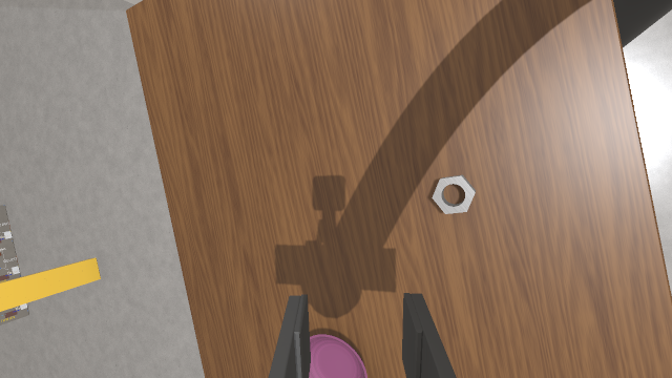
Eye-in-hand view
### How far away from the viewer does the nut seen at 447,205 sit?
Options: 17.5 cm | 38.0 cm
38.0 cm

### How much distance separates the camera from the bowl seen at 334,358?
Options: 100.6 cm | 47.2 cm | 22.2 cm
47.2 cm

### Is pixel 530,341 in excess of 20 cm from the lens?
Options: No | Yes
Yes

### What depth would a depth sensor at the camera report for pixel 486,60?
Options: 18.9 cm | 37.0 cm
37.0 cm

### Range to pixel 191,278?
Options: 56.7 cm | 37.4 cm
56.7 cm

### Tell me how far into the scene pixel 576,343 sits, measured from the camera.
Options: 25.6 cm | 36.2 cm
36.2 cm

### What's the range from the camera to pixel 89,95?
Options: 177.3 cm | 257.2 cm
177.3 cm

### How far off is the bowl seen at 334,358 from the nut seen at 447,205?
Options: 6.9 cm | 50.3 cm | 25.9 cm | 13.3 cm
25.9 cm

